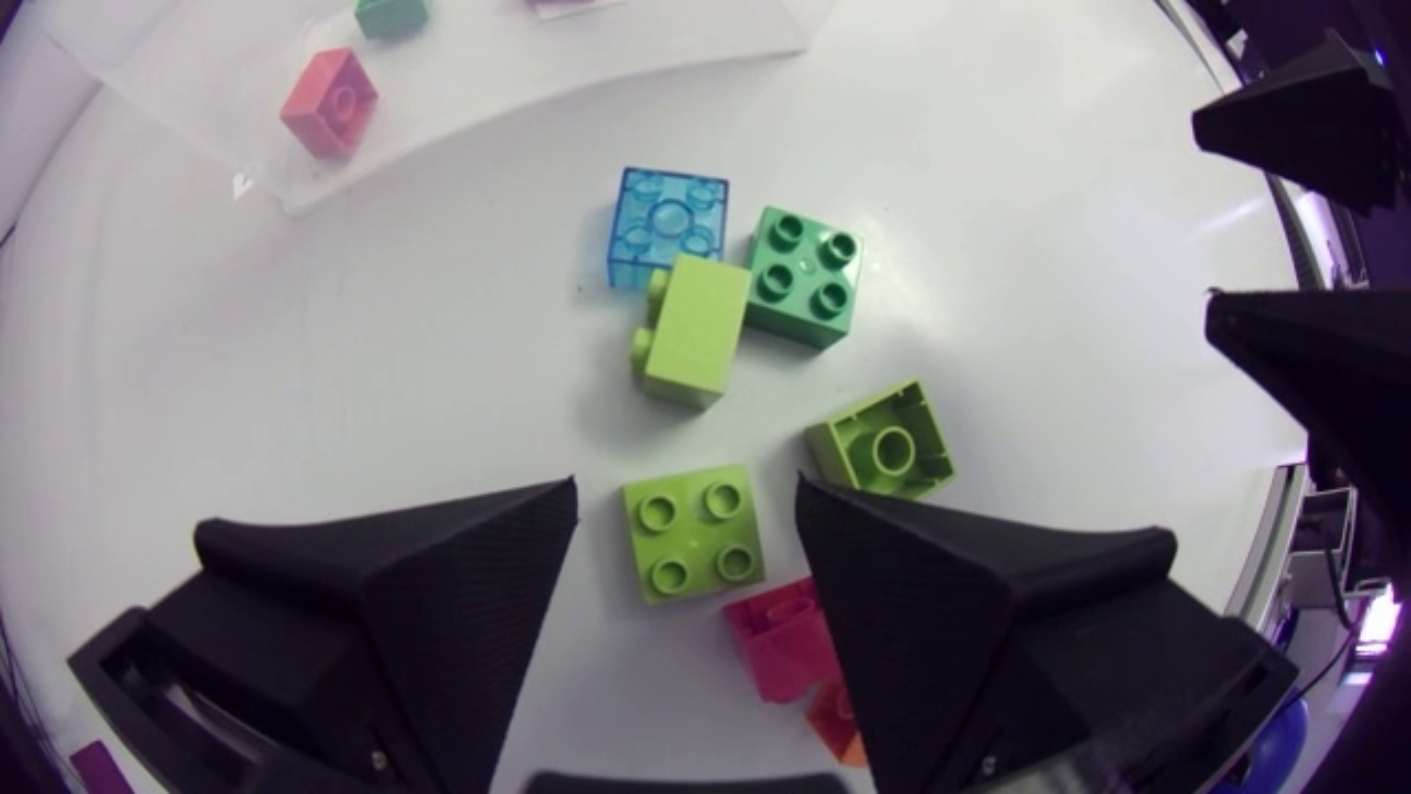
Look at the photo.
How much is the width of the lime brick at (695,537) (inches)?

Roughly 1.3 in.

